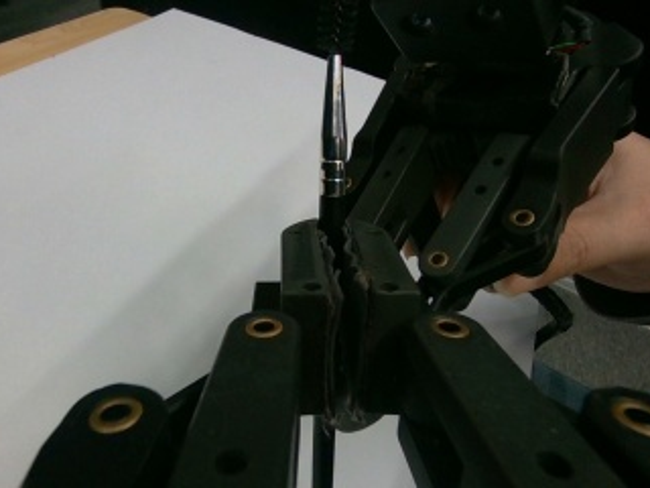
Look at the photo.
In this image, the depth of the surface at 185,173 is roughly 13.5 inches.
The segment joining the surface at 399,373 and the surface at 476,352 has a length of 0.7 inches.
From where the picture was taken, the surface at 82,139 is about 13.7 inches away.
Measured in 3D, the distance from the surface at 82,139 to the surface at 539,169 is 13.7 inches.
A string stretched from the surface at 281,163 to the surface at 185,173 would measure 3.2 inches.
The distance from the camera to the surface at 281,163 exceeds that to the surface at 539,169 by 9.7 inches.
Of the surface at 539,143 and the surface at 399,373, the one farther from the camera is the surface at 539,143.
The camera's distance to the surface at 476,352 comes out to 2.8 inches.
